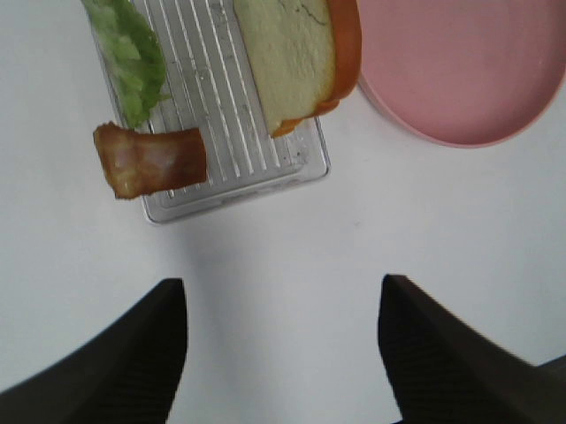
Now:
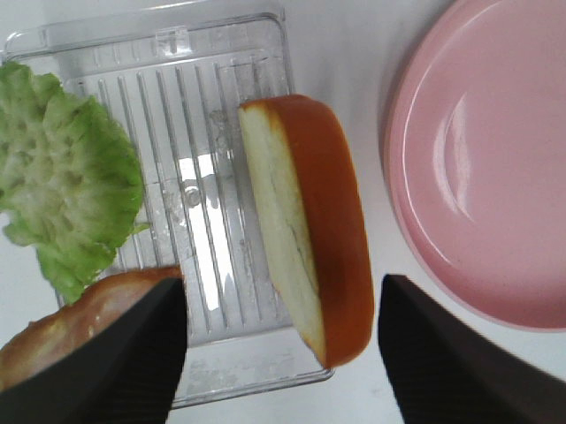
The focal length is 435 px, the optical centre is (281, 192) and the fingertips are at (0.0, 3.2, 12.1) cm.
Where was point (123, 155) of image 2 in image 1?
[147, 38]
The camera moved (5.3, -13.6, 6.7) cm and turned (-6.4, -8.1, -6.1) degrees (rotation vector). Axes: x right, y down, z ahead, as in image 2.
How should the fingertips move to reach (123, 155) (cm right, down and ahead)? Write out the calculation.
In image 1: (147, 38)
Lens distortion: small
Without the rotation = (147, 38) rotated by (6.4, 8.1, 6.1) degrees = (227, -24)
Disparity in y = -24 − 155 = -179 px
Pixels from centre = -24 − 192 = -216 px
Depth = (focal length × move down − pixels from centre × move ahead) / disparity = (435 × (-13.6) − (-216) × 6.7) / (-179) = (-5916 − (-1447.2)) / (-179) = -4468.8 / (-179) = 25.0 cm
Right of the camera = (x − centre x) × depth / focal length = (123 − 281) × 25.0 / 435 = -9.1 cm
Down from the camera = (y − centre y) × depth / focal length = (155 − 192) × 25.0 / 435 = -2.1 cm
From the fingertips = (right, down, depth) − fingertips = (-9.1, -2.1, 25.0) − (0.0, 3.2, 12.1) = (-9.1, -5.3, 12.9) cm
Between the fingers? no
